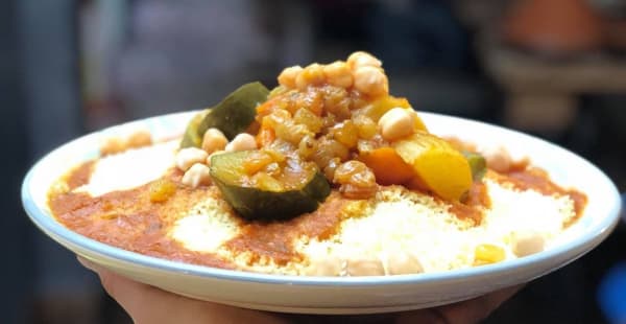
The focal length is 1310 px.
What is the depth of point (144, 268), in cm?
53.7
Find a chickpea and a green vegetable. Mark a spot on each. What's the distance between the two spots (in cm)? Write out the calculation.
Chickpea: pixel (396, 123), depth ~ 62.1 cm
Green vegetable: pixel (268, 195), depth ~ 58.8 cm
Difference across the image ~ 6.9 cm
Depth difference = 62.1 - 58.8 = 3.3 cm
Straight-line distance = sqrt(difference across the image**2 + depth difference**2) = sqrt(6.9**2 + 3.3**2) = 7.6 cm
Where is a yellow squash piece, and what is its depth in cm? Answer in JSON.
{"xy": [436, 164], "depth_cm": 61.6}
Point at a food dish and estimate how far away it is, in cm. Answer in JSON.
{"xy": [307, 202], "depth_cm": 59.6}
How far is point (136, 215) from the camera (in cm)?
60.5
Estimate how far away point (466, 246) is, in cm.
58.8
